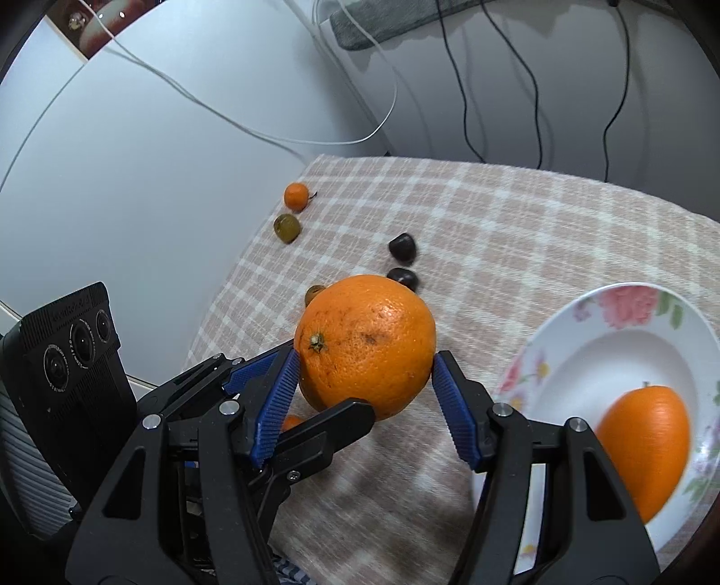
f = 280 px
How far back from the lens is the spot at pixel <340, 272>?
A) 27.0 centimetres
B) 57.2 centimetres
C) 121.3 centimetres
A)
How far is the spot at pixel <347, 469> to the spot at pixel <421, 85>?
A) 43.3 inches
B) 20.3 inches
B)
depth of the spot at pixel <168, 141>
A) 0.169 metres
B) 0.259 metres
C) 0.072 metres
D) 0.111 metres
B)
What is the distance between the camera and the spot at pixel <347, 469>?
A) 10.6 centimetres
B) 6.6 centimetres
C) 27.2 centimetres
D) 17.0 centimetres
D)
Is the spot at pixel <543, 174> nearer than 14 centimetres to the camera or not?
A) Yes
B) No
B)
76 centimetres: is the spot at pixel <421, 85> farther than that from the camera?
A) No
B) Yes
A)
